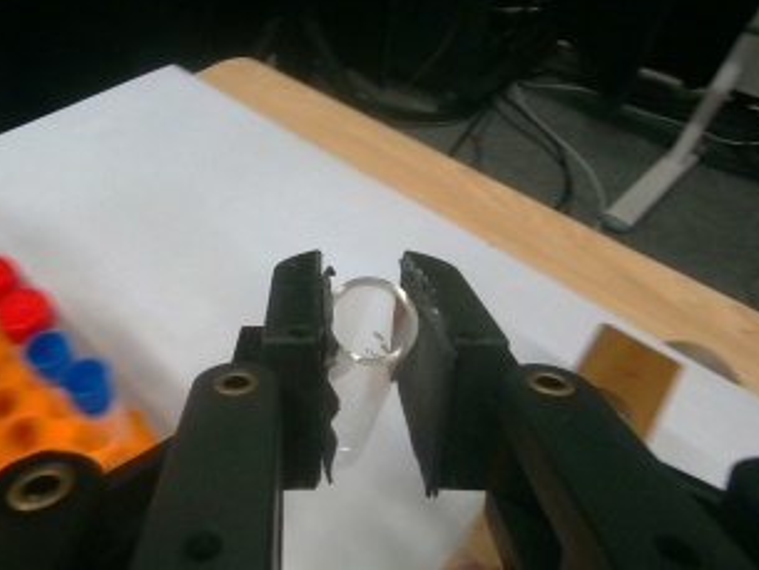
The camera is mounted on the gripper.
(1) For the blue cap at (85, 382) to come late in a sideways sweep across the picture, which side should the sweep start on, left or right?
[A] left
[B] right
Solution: B
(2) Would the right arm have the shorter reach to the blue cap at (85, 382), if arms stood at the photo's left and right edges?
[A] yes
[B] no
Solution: B
